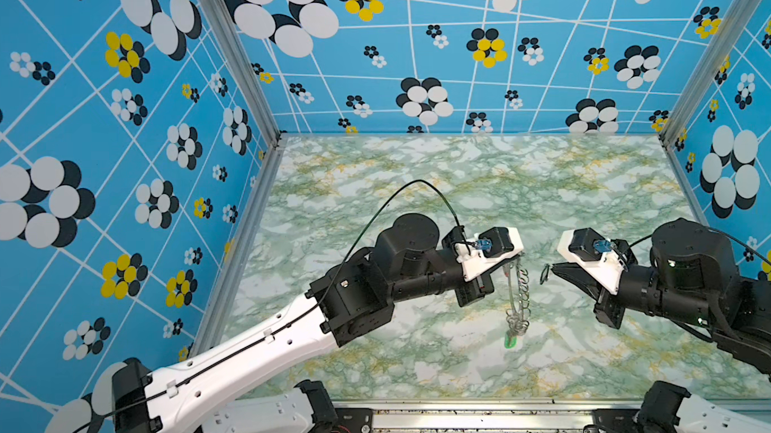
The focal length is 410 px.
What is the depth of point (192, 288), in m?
0.89
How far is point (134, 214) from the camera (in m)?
0.73
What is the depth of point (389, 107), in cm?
118.8
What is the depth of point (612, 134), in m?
1.25
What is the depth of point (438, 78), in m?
1.12
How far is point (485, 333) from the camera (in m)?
0.87
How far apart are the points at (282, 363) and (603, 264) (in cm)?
37.7
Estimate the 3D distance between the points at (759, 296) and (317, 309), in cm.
47.5
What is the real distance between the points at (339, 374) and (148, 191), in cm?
50.0
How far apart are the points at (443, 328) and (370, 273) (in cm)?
42.2
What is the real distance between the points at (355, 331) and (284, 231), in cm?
62.6
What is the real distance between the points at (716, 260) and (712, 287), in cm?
4.0
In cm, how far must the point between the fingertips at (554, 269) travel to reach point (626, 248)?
10.8
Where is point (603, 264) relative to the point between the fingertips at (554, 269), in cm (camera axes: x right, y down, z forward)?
2.5, -3.5, -12.5
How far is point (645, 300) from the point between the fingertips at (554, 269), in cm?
14.0
